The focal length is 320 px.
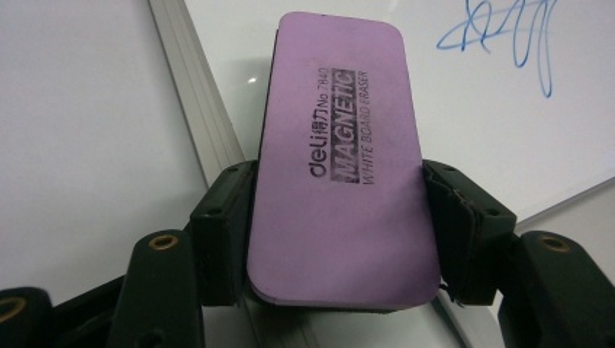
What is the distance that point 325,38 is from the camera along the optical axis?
12.9 centimetres

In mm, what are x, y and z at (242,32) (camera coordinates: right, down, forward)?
(-35, -77, 170)

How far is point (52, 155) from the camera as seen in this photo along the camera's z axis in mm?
124

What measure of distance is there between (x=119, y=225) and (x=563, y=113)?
247mm

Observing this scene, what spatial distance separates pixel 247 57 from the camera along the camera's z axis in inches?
6.38

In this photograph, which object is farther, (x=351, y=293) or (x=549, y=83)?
(x=549, y=83)

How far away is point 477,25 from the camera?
220 mm

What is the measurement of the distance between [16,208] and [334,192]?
115 millimetres

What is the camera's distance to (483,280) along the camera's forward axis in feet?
0.24

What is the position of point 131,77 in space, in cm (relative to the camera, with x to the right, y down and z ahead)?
(-8.4, -4.6, 14.8)

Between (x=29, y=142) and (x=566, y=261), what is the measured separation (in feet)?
0.58

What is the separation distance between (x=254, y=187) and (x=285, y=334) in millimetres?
53

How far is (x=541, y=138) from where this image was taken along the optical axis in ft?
0.59

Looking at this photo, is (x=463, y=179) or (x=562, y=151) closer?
(x=463, y=179)

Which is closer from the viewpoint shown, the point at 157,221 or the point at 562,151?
the point at 157,221

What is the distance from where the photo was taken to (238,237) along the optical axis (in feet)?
0.26

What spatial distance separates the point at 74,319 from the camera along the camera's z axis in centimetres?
6.0

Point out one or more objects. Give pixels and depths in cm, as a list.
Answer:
- purple magnetic whiteboard eraser [341, 158]: 9.6 cm
